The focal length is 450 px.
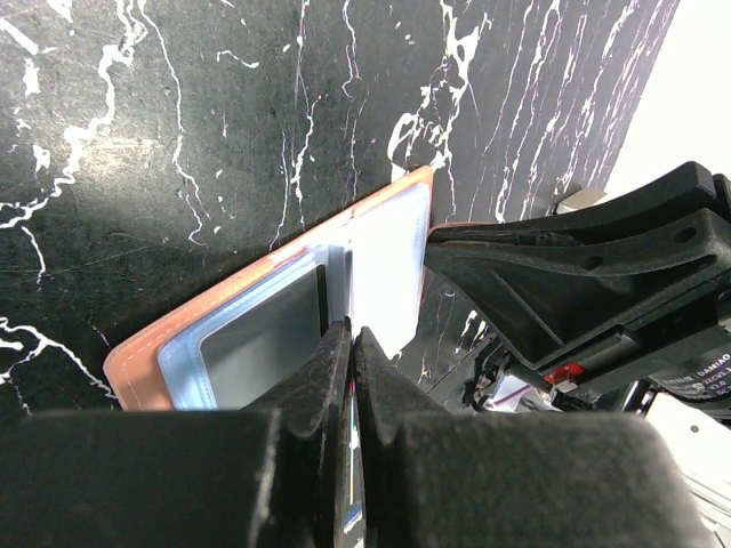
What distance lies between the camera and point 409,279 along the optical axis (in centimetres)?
22.3

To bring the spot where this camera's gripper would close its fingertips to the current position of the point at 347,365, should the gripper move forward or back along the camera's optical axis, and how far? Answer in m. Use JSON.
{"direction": "back", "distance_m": 0.029}

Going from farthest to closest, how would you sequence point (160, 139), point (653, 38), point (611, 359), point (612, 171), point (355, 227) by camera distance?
1. point (612, 171)
2. point (653, 38)
3. point (611, 359)
4. point (355, 227)
5. point (160, 139)

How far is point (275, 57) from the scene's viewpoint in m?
0.123

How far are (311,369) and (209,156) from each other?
63mm

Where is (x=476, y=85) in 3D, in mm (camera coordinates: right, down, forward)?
(58, -94, 218)

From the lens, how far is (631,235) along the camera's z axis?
19.0 centimetres

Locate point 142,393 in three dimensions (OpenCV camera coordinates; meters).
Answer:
(-0.060, 0.032, 0.124)

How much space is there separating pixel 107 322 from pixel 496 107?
0.218 meters

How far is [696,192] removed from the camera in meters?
0.173

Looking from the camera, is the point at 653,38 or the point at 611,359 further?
the point at 653,38

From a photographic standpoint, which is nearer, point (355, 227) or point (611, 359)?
point (355, 227)

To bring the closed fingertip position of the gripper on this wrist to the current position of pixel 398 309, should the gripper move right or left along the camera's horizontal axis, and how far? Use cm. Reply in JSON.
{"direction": "right", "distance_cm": 2.2}

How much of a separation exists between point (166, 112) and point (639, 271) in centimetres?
16.4

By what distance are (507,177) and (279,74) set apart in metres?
0.214

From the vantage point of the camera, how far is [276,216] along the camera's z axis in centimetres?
14.8

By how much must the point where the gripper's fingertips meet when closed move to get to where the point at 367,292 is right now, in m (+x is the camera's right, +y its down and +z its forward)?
(0.006, -0.012, 0.049)

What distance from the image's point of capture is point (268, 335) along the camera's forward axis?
157 mm

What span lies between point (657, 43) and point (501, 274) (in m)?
0.482

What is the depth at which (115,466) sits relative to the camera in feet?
0.103

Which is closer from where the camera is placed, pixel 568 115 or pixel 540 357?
pixel 540 357

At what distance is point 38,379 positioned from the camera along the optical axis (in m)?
0.107

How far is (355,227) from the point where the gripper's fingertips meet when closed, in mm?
47

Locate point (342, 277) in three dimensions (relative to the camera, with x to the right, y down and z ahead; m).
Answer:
(-0.006, 0.000, 0.176)

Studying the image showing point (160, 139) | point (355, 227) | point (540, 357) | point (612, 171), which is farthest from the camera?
point (612, 171)

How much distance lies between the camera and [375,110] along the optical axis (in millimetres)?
165

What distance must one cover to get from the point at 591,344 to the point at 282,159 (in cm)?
15.4
